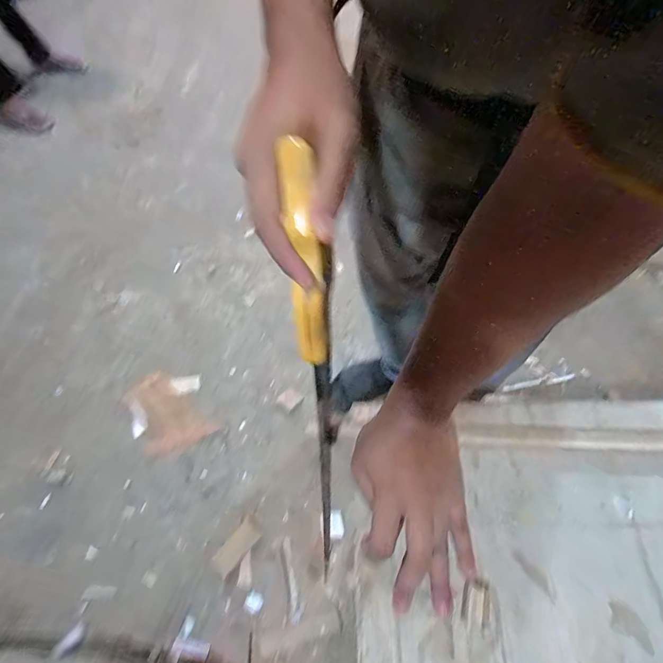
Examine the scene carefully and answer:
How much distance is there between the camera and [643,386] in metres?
1.286

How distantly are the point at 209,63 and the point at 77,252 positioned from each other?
1.212 metres

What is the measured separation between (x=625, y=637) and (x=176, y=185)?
1790mm

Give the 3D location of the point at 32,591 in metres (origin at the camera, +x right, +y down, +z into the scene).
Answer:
(-0.692, 0.602, 0.927)

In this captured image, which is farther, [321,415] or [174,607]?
[321,415]

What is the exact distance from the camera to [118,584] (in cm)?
93.2

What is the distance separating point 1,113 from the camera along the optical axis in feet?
5.935

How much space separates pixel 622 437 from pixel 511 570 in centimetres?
16.8

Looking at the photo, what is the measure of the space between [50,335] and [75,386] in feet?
0.779

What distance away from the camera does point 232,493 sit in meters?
1.031

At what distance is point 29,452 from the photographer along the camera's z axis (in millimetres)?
1092

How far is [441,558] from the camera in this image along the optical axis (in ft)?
1.093

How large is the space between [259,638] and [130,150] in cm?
185.0

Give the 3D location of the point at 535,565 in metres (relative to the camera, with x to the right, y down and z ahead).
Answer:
(0.175, 0.201, 0.343)

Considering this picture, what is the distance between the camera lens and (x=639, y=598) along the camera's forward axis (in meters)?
0.329

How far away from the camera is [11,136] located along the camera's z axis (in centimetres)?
177.2

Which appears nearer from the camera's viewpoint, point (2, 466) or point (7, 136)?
point (2, 466)

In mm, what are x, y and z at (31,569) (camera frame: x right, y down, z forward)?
(-715, 567, 955)

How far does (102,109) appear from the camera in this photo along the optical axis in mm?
1871

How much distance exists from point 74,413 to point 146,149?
1.202 m

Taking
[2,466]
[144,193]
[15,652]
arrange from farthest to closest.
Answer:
[144,193], [2,466], [15,652]

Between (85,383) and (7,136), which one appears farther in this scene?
(7,136)

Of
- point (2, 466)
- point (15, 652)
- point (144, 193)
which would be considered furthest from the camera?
point (144, 193)
